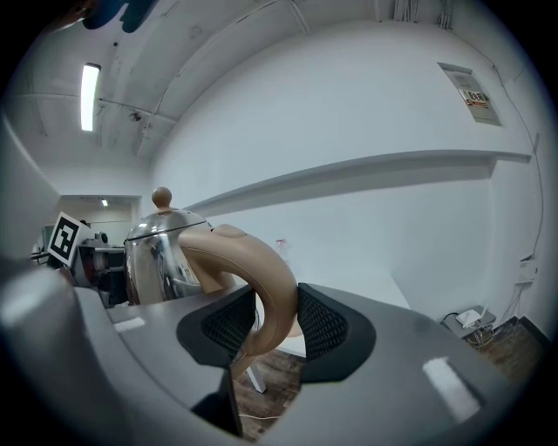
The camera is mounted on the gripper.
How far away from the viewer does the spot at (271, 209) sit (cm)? 100.7cm
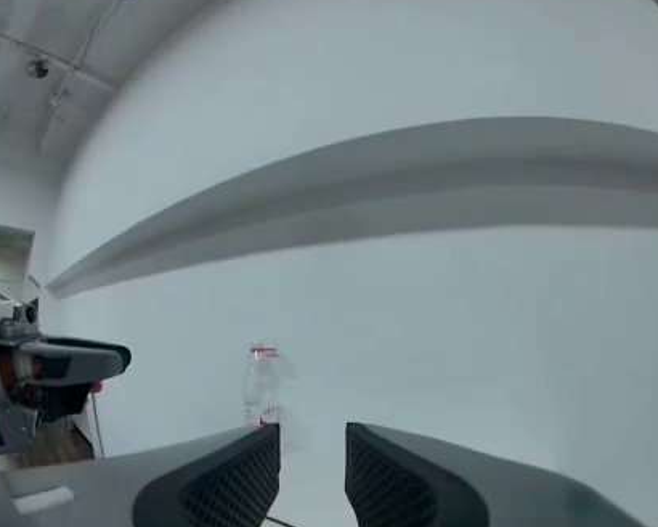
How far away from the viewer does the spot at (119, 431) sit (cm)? 93.2cm
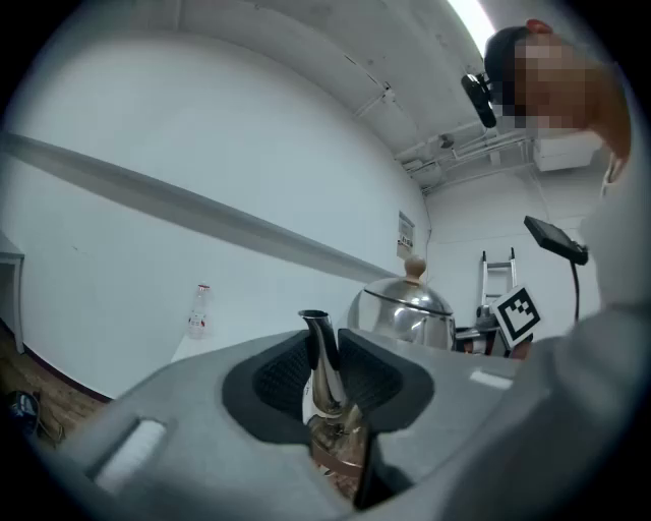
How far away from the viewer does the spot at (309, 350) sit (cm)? 10.5cm
